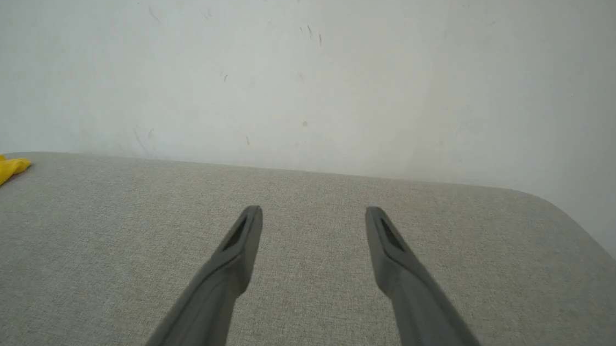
[request] How far is the spot at pixel x=481, y=247 from me, looking through this camera?
[reply] 30.3 centimeters.
[request] How far is the spot at pixel x=83, y=26 from me, looking through this camera?
[reply] 51.4 centimeters.
[request] How far is the spot at pixel x=146, y=192 from me, looking through this camera?
[reply] 37.4 centimeters.
